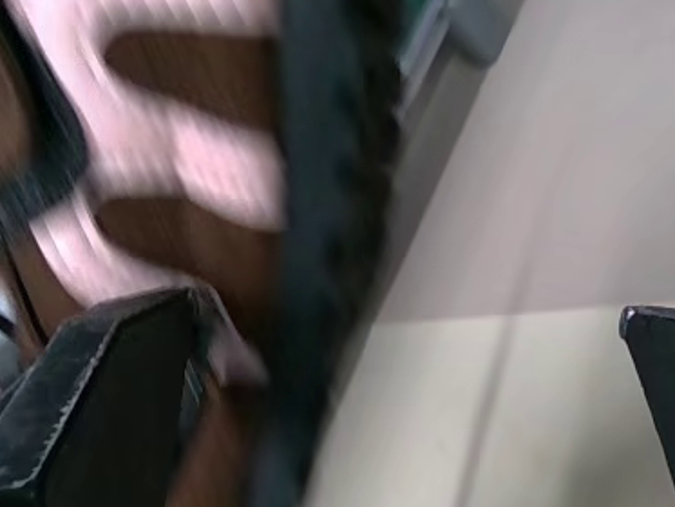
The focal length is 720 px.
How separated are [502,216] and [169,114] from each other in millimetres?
312

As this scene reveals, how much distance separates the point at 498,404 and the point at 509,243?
0.304 ft

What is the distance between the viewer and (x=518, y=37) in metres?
0.483

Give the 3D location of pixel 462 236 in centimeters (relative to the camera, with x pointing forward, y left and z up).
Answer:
(40.2, -7.1, 0.9)

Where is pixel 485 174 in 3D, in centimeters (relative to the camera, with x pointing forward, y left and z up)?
(42.0, -8.7, 4.6)

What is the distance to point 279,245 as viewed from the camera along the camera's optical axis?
10.4 cm

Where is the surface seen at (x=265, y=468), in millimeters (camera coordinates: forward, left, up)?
(114, 12, -35)

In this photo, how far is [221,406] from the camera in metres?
0.111

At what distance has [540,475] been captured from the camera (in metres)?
0.283

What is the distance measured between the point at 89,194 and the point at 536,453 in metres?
0.239

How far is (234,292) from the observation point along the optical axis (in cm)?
10.7

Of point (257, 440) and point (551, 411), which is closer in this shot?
point (257, 440)

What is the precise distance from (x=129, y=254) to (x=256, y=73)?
0.033 meters

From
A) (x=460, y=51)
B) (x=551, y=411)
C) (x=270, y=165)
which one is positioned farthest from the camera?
(x=460, y=51)

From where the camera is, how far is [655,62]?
1.224ft

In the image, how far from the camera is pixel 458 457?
318 mm

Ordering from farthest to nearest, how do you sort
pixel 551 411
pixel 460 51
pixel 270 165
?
1. pixel 460 51
2. pixel 551 411
3. pixel 270 165

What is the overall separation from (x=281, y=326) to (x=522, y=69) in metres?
0.392

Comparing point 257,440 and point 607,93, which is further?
point 607,93

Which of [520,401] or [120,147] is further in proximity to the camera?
[520,401]

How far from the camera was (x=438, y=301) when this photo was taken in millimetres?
385

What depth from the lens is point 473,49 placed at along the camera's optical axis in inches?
18.63

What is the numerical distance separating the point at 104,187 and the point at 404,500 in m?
0.262
